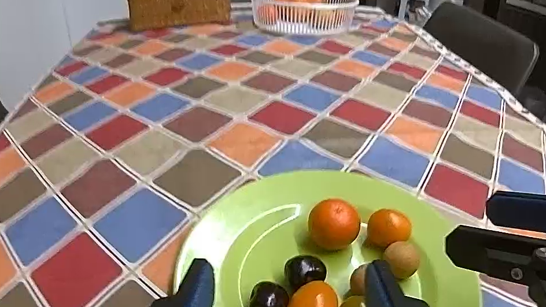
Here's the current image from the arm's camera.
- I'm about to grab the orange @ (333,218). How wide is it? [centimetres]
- 3.9 centimetres.
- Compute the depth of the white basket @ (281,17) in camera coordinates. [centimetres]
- 72.8 centimetres.
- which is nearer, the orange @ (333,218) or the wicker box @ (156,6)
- The orange.
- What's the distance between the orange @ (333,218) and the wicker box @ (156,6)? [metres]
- 0.738 metres.
